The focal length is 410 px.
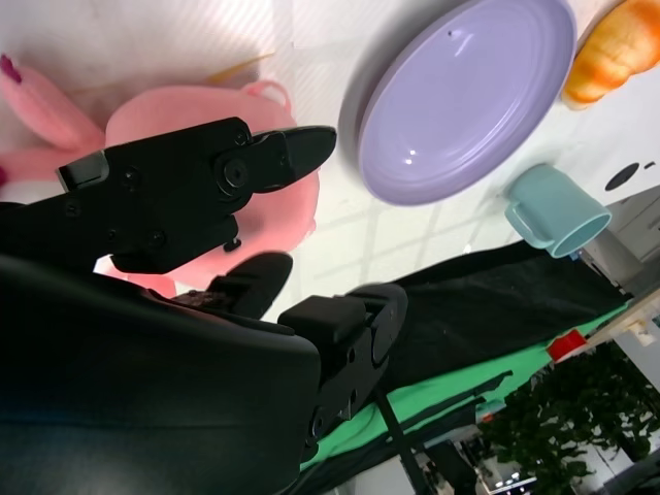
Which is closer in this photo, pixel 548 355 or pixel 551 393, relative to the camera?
pixel 548 355

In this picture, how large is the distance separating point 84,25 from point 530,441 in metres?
5.00

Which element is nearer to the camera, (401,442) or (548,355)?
(401,442)

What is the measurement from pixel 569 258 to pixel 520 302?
0.25m

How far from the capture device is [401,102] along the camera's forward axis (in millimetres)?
318

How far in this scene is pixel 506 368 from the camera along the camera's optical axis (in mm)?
1015

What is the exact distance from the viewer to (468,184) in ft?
1.38

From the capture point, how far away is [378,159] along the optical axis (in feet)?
1.14

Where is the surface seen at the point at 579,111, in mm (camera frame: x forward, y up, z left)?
(446, 154, -273)

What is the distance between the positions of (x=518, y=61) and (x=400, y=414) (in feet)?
2.48

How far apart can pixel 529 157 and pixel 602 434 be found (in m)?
5.03

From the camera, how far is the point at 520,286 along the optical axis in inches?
39.97

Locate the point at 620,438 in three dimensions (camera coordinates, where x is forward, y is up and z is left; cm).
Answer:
(420.3, -197.2, -300.8)

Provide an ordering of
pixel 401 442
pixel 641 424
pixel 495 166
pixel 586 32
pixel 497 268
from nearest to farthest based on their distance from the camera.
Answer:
pixel 586 32 < pixel 495 166 < pixel 401 442 < pixel 497 268 < pixel 641 424

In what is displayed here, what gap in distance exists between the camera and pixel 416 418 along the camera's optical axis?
101.6 cm

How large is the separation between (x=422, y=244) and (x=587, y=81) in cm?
25.7

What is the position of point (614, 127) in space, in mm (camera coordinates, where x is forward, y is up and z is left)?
(508, 156, -355)

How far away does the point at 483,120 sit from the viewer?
0.38m

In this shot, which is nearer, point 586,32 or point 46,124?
point 46,124

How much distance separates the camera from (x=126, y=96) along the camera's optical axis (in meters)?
0.23

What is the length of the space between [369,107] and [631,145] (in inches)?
19.12

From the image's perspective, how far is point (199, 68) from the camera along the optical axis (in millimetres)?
237

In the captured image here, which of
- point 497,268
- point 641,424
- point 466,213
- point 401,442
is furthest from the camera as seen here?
point 641,424
